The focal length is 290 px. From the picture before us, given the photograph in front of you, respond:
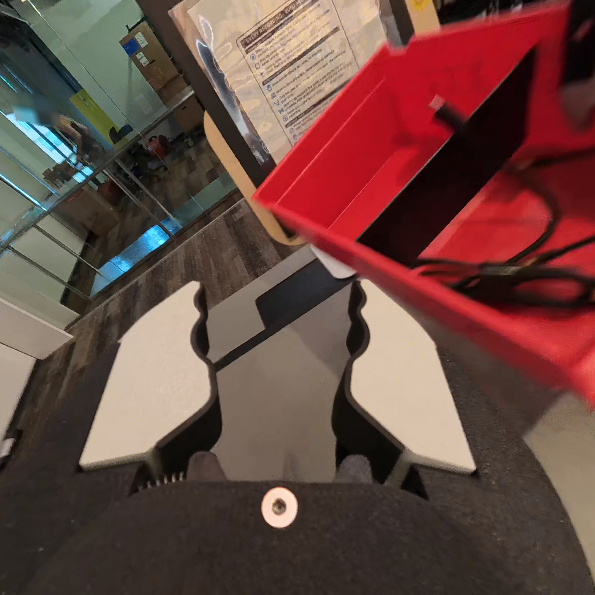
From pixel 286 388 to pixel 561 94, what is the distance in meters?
0.432

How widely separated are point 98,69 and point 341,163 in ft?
20.990

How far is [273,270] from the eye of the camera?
2.211 feet

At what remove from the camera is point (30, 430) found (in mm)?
2112

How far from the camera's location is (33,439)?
2028mm

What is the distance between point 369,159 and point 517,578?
376 mm

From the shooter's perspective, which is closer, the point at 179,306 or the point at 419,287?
the point at 179,306

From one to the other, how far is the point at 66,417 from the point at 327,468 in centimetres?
37.2

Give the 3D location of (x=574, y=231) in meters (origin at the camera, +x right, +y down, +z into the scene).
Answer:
(0.200, -0.048, 0.225)

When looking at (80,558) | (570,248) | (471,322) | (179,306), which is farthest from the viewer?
(570,248)

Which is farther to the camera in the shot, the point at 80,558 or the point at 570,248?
the point at 570,248

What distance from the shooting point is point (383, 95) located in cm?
33.1

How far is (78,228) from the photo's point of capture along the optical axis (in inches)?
185.38

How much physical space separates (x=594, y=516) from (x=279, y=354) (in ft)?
1.294

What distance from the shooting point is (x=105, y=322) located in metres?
2.639

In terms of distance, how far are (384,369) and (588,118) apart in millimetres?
274

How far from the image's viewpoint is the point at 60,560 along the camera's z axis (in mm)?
41

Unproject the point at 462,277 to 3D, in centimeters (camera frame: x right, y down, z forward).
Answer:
(13.5, -1.6, 25.0)

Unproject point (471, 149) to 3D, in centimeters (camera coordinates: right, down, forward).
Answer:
(13.3, -11.4, 23.6)

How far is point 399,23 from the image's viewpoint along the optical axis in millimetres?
396

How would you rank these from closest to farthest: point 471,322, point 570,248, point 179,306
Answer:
point 179,306, point 471,322, point 570,248

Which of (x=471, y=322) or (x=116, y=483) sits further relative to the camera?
(x=471, y=322)

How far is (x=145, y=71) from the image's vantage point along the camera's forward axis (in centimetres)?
462.1
